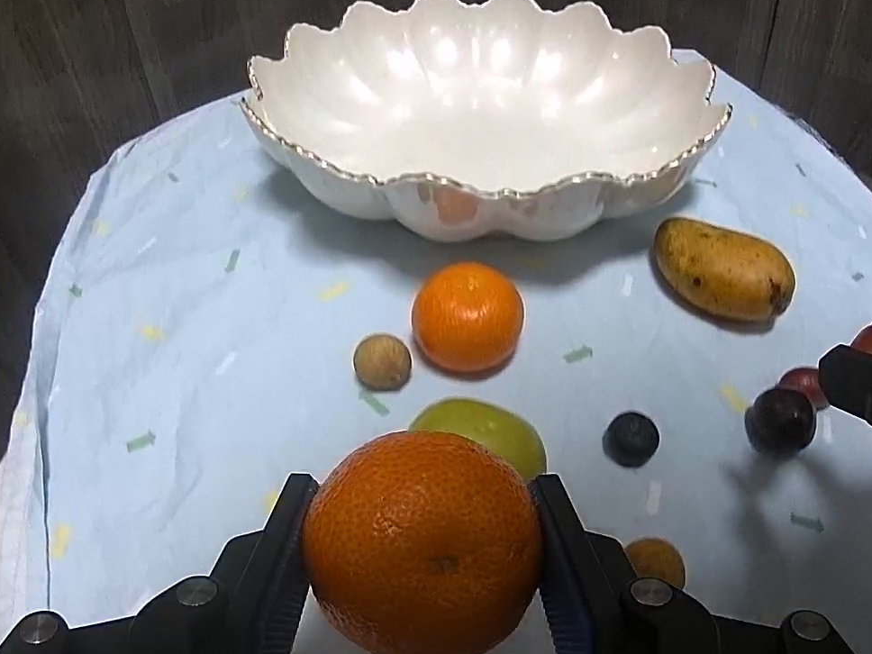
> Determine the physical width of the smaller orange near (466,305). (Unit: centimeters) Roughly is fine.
4 cm
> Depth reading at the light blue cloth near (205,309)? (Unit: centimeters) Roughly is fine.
26 cm
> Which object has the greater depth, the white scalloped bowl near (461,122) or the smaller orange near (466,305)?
the white scalloped bowl
